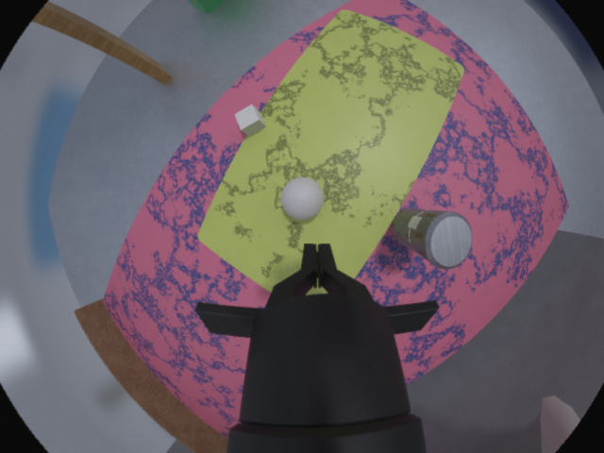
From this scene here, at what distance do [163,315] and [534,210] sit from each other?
0.833m

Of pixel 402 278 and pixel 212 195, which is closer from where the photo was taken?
pixel 402 278

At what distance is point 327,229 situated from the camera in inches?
12.06

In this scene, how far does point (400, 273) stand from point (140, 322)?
0.645 metres

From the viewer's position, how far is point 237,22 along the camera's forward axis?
3.919 feet

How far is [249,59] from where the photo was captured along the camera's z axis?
4.005 ft

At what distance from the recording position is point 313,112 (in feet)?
0.955

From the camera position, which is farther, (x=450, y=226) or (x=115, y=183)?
(x=115, y=183)

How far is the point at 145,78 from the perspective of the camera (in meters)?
1.420

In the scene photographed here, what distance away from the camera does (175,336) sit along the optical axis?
1.304ft

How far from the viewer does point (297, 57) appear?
28.5 cm

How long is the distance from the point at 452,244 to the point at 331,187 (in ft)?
0.610

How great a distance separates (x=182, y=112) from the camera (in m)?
1.361

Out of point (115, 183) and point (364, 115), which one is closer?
point (364, 115)

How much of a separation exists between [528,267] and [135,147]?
2555mm

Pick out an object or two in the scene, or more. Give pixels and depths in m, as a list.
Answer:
- can (434,235): 0.156 m
- block (250,120): 0.278 m
- ball (302,198): 0.251 m

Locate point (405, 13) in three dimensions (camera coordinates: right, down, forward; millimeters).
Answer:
(208, -429, 231)

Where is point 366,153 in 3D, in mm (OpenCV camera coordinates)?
(94, -106, 284)
